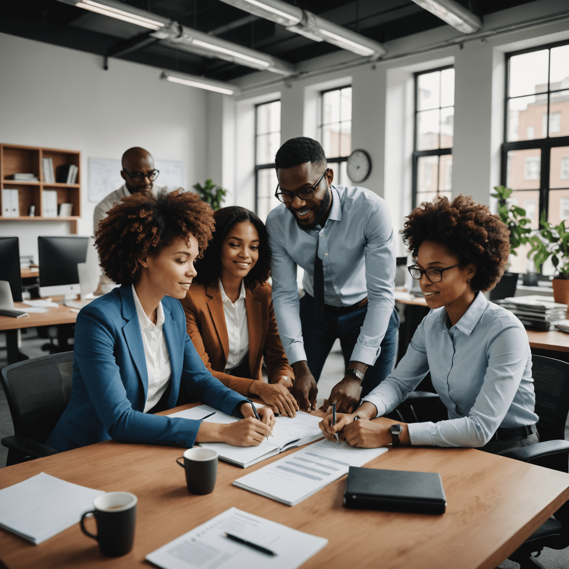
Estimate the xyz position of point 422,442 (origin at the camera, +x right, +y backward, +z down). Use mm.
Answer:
(351, -1278, 402)

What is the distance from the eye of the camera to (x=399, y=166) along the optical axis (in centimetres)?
625

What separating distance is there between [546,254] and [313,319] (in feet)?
6.74

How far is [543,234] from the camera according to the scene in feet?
11.4

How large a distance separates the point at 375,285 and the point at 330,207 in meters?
0.35

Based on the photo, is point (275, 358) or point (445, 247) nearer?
point (445, 247)

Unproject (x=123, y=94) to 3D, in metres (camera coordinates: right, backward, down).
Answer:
(-2.27, -7.09, -2.69)

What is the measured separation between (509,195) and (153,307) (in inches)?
166

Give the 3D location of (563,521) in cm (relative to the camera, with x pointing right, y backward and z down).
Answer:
(75, -135, 63)

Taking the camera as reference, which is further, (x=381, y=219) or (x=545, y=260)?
(x=545, y=260)

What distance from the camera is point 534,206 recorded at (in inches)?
209

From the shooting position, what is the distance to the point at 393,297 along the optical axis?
1916 mm

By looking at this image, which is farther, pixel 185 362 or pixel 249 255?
pixel 249 255

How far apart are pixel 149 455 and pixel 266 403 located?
18.6 inches

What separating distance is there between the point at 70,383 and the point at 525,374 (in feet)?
4.83

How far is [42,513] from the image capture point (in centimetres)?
94

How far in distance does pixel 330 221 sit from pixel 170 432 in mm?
1070

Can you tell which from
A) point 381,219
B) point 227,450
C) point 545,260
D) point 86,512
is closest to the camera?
point 86,512

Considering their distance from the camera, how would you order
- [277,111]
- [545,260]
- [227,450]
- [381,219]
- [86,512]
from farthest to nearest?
[277,111] → [545,260] → [381,219] → [227,450] → [86,512]

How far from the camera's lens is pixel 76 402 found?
4.77 feet

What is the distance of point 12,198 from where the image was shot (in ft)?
19.8

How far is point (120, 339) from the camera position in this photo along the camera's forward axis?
4.63 ft

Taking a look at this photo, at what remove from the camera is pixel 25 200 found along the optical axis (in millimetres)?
6328
